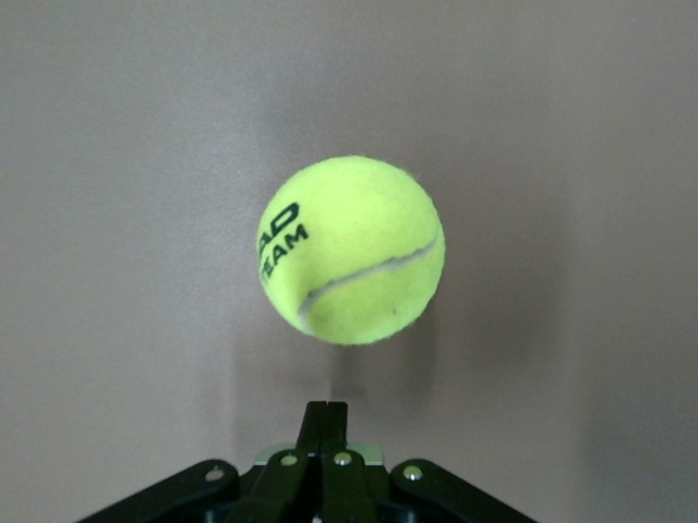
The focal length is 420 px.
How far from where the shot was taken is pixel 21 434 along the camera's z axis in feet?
0.590

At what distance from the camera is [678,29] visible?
177 millimetres

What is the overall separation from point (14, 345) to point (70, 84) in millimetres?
111

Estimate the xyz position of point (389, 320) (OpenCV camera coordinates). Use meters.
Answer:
(0.012, 0.018, 0.139)

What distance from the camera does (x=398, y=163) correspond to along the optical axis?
17.7 cm

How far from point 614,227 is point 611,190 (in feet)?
0.053

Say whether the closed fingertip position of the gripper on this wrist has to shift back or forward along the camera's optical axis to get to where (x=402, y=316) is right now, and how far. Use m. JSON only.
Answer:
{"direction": "back", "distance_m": 0.025}

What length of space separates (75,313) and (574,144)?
22.3 centimetres

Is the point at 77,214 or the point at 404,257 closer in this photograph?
the point at 404,257

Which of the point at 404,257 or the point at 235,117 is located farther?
the point at 235,117

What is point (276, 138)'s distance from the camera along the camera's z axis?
0.572 feet

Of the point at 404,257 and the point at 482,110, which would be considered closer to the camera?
the point at 404,257

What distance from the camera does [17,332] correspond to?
0.578 feet

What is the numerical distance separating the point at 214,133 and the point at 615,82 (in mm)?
170

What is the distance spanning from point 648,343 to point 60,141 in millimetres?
266

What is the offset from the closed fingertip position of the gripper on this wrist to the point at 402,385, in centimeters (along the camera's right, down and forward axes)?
(3.3, -1.0, 2.1)

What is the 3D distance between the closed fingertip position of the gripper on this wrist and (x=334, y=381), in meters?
0.023

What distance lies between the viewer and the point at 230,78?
0.172m

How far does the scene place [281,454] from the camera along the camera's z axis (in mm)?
119

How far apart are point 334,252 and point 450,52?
108mm

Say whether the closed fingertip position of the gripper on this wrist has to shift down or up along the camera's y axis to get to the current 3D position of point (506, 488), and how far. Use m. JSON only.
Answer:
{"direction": "down", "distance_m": 0.039}

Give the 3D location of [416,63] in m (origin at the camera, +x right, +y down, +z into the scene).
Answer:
(0.026, -0.084, 0.174)

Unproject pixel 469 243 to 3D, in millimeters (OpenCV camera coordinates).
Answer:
(50, -10, 181)

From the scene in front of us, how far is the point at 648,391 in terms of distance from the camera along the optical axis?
189mm

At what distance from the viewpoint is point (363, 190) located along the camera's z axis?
130 millimetres
